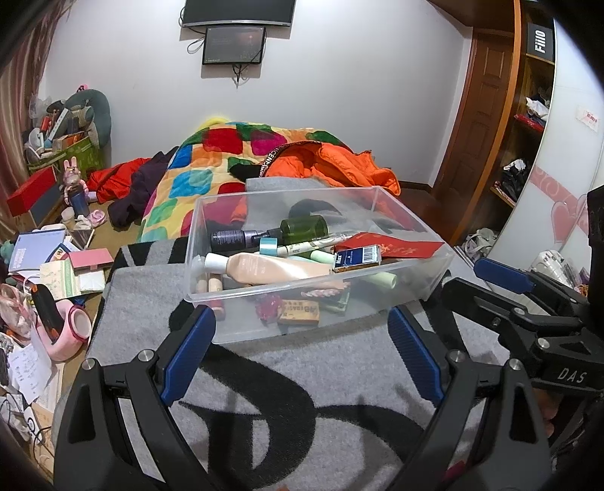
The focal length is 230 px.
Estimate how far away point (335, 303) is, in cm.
19.5
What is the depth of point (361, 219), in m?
0.35
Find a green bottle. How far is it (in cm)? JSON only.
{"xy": [304, 229], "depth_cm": 28.7}
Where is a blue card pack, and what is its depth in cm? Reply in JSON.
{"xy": [357, 259], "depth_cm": 23.5}
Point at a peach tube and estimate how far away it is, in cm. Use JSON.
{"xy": [272, 268], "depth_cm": 23.6}
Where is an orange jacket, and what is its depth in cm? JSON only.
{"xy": [340, 166], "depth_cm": 53.2}
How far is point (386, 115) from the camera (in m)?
1.71
